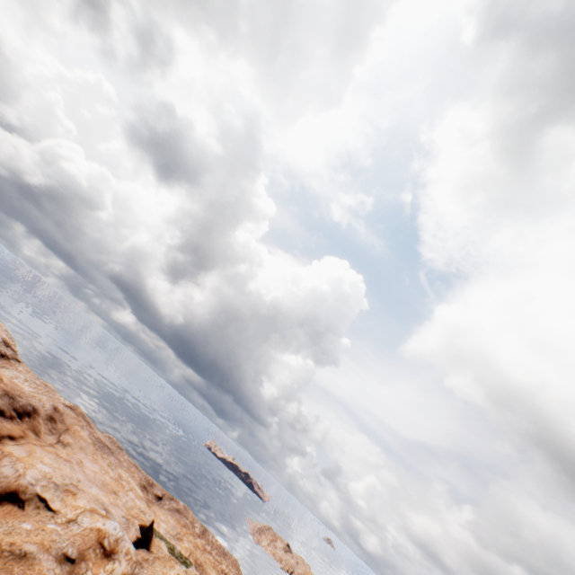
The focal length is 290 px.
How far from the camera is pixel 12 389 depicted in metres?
23.5

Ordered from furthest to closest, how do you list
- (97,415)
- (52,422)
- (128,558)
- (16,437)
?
(97,415)
(52,422)
(16,437)
(128,558)

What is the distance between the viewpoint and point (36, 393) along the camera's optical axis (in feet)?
92.8

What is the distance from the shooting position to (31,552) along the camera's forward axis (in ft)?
51.6

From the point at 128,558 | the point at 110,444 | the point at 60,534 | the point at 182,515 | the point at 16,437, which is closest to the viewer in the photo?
the point at 60,534

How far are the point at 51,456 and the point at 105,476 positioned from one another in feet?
21.6

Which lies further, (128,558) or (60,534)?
(128,558)

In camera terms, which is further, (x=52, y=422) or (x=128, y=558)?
(x=52, y=422)

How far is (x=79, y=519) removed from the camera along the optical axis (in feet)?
67.8

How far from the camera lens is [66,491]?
2188cm

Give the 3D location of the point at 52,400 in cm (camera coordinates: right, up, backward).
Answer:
(-2328, -1117, -2848)

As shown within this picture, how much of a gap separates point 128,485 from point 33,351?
72.2m

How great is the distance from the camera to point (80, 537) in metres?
18.8

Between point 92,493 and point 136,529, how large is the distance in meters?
5.69

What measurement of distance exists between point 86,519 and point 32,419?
9756mm

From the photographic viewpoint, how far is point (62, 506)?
68.3 feet

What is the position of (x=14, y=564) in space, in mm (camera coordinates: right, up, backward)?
(-13886, -14114, -14641)

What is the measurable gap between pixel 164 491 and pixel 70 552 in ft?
92.5

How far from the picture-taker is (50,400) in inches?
1102

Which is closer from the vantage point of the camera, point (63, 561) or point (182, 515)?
point (63, 561)

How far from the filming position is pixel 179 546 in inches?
1368

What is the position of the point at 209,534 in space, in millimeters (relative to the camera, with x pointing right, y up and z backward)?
(-11649, -36966, -43094)

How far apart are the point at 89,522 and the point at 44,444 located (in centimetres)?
872
